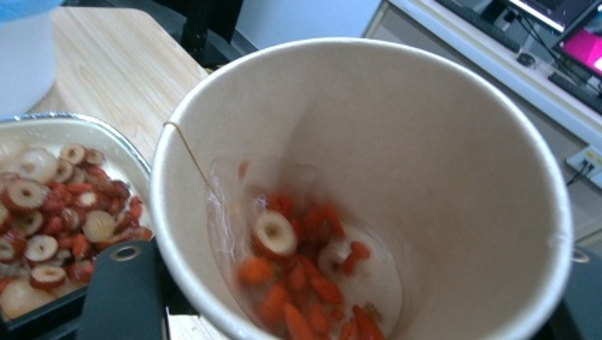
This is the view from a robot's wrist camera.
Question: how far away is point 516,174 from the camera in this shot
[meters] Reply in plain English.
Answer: The depth of point 516,174 is 0.072m.

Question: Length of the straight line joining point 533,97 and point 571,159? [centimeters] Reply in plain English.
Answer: The direct distance between point 533,97 and point 571,159 works out to 24.2cm.

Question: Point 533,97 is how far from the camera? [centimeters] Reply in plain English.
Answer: Along the camera's viewing axis, point 533,97 is 103.5cm out.

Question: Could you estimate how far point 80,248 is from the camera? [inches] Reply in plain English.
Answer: Point 80,248 is at a depth of 6.9in.

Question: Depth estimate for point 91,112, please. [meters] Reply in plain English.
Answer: The camera sees point 91,112 at a depth of 0.399m.

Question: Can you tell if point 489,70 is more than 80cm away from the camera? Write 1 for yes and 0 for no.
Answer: 1

